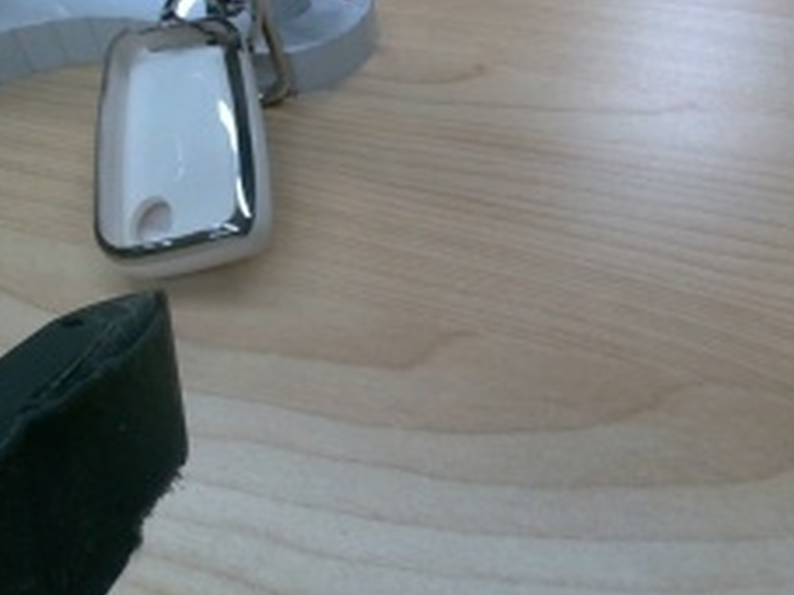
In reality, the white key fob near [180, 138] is 0.041 m wide.
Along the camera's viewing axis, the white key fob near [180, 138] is 0.178 m out.
